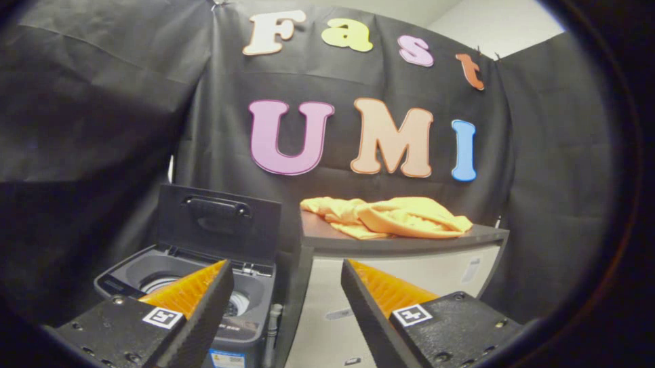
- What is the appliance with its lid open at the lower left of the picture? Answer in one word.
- Washer
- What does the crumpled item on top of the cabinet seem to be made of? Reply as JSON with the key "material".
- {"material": "fabric"}
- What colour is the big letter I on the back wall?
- Blue
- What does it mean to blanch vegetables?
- Boil briefly, then cool in iced water
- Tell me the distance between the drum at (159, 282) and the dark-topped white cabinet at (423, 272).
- I get 59.1 cm.
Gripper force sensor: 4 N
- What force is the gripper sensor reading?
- 4 N
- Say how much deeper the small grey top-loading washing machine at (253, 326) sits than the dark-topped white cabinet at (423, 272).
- The gap is 4.3 cm.
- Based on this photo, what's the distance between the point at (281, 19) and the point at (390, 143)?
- I get 76.0 cm.
